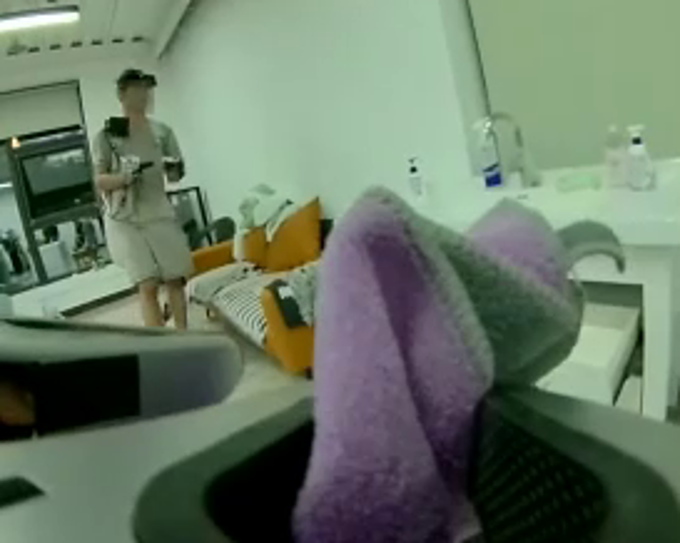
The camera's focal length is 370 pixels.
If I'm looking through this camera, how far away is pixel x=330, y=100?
Relative to the camera, pixel x=330, y=100 sits at a depth of 6.0 ft.
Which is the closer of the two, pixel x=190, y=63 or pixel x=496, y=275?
In the comparison between pixel x=190, y=63 and pixel x=496, y=275, the closer to the camera is pixel x=496, y=275.
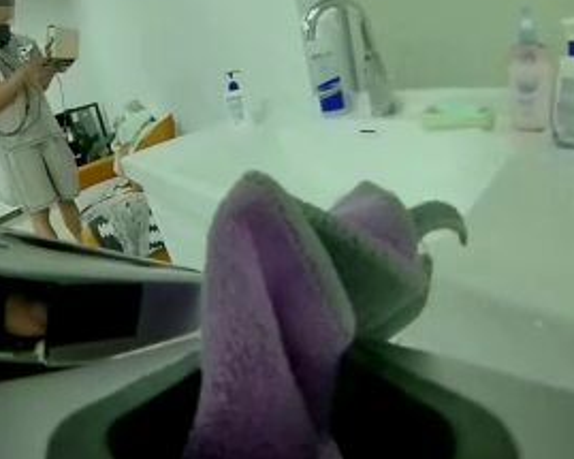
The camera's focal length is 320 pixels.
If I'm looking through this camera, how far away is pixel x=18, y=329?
Relative to the camera, pixel x=18, y=329 sits at a depth of 0.3 ft.
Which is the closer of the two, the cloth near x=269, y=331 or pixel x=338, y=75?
In the comparison between the cloth near x=269, y=331 and pixel x=338, y=75, the closer to the camera is the cloth near x=269, y=331.
